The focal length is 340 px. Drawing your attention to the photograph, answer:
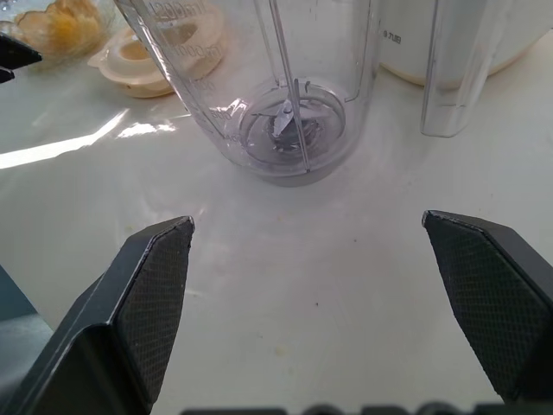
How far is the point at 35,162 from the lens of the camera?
30.5 cm

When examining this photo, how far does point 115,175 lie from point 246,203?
0.119 meters

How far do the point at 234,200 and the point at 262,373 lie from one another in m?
0.109

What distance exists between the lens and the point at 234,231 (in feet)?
0.717

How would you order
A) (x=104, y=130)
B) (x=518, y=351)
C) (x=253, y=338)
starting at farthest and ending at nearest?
(x=104, y=130), (x=253, y=338), (x=518, y=351)

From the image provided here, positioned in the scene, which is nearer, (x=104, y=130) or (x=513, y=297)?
(x=513, y=297)

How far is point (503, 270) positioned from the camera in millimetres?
68

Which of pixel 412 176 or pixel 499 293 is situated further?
pixel 412 176

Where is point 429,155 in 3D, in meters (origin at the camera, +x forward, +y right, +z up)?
(0.218, 0.100, 0.034)

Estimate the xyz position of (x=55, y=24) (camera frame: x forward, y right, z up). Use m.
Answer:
(0.369, -0.236, 0.200)

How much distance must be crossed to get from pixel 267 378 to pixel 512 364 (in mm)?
123

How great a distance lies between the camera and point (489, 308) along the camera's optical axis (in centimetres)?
7.2

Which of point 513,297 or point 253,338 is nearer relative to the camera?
point 513,297

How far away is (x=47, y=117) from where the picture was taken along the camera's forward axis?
33.9 centimetres

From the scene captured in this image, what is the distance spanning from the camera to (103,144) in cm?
29.6

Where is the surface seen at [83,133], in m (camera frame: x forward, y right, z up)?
(0.311, -0.173, 0.068)

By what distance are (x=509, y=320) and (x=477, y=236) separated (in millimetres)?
18

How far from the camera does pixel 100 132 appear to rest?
0.306 meters

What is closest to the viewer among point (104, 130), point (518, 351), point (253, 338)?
point (518, 351)

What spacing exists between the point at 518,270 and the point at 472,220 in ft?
0.067

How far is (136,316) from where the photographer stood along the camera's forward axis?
0.207ft

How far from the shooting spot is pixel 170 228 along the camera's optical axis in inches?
3.38

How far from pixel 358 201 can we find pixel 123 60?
25.4 centimetres
